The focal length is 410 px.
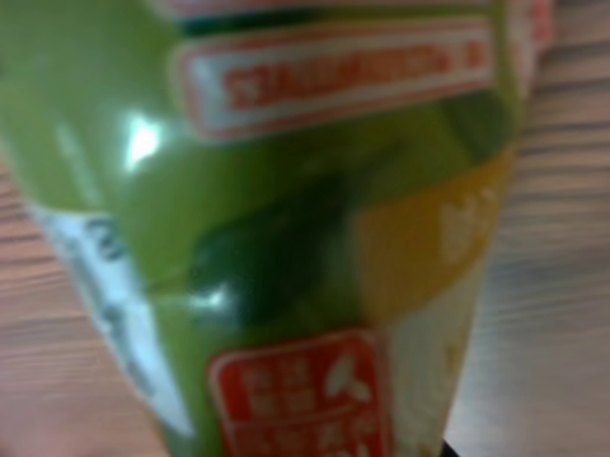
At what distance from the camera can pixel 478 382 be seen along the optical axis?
142 mm

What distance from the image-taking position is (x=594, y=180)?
9.8 centimetres

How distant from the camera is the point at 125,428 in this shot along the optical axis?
0.678 feet

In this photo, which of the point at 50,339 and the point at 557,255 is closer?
the point at 557,255

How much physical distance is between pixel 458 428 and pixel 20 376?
0.197 m

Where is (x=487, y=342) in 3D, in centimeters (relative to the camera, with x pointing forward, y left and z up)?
(13.1, -6.0, -3.7)

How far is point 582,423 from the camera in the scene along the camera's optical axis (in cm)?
14.1

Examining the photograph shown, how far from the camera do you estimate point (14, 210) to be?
0.145 meters

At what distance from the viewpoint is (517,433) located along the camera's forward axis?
0.151 m

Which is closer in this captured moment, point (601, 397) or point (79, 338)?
point (601, 397)

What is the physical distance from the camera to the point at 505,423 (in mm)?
150

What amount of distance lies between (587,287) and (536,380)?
1.62 inches

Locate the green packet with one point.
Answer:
[309,229]

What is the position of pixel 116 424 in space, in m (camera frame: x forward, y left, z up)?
(0.206, 0.091, -0.096)

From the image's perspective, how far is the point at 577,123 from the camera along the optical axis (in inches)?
3.63

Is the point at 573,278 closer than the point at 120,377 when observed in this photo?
Yes

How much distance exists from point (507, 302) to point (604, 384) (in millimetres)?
48
